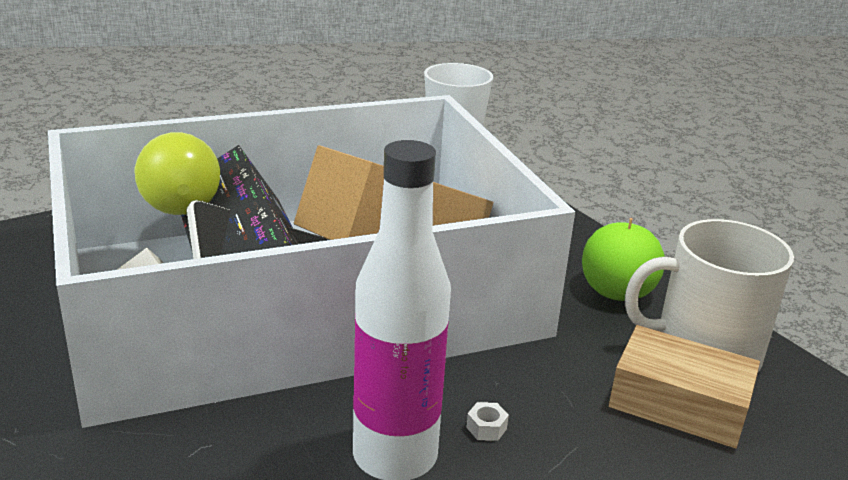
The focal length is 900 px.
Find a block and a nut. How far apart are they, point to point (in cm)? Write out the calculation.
Block: at (684, 385), depth ≈ 65.5 cm
Nut: at (484, 427), depth ≈ 64.3 cm
Difference in the image plane ≈ 14.9 cm
Depth difference = 65.5 − 64.3 = 1.2 cm
Distance = √(difference in the image plane² + depth difference²) = √(14.9² + 1.2²) = 14.9 cm
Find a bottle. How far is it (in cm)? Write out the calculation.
Position in the image: (401, 325)
Opposite edges: (355, 308), (448, 312)
Apparent size = √((448 − 355)² + (312 − 308)²) = 93 px
Actual size ≈ 5.8 cm
Distance from the camera = focal length × actual size / apparent size = 900 × 5.8 / 93 = 56.1 cm
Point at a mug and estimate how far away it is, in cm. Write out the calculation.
Position in the image: (719, 292)
Opposite edges: (653, 259), (778, 308)
Apparent size = √((778 − 653)² + (308 − 259)²) = 134 px
Actual size ≈ 10.2 cm
Distance from the camera = focal length × actual size / apparent size = 900 × 10.2 / 134 = 68.5 cm
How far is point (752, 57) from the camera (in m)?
4.107
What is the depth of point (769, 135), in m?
3.298
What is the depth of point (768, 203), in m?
2.809
